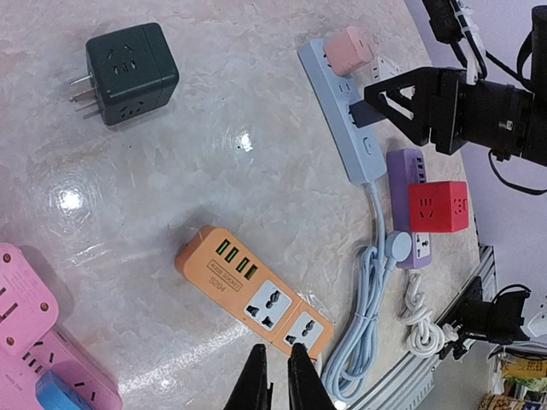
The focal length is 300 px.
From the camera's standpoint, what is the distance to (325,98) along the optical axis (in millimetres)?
318

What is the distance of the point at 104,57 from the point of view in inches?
6.43

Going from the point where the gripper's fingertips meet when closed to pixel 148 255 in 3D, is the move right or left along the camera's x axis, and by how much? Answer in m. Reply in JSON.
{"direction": "left", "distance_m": 0.102}

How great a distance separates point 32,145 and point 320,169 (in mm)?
278

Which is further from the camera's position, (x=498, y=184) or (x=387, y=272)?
(x=498, y=184)

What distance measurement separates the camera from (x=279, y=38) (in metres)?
0.308

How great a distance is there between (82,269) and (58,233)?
33 mm

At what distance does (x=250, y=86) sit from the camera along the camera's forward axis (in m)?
0.285

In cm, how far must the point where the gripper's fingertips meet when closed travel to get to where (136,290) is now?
16.7

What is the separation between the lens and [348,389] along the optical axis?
30.6 centimetres

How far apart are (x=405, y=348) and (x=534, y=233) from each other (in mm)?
417

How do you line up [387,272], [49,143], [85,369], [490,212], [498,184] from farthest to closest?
[490,212] → [498,184] → [387,272] → [49,143] → [85,369]

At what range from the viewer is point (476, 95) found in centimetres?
19.1

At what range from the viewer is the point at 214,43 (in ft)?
0.876

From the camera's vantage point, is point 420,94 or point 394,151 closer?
point 420,94

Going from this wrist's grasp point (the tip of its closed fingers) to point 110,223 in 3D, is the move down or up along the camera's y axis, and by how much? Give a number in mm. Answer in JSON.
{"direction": "up", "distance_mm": 37}

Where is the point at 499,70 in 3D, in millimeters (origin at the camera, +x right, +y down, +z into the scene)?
(433, -260, 426)

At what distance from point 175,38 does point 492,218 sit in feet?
2.296

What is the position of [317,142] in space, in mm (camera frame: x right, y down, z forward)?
(47, -69, 323)

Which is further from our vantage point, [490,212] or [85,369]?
[490,212]

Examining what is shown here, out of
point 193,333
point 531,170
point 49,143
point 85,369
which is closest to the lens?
point 85,369

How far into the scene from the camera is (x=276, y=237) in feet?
0.943

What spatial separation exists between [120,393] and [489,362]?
0.850 m

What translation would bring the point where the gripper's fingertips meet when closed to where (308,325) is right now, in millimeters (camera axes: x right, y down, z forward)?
(30, 60, 167)

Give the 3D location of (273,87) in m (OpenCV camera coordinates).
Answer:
(-0.001, -0.123, 0.299)

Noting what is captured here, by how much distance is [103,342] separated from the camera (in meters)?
0.199

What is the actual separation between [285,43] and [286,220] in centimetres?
20.1
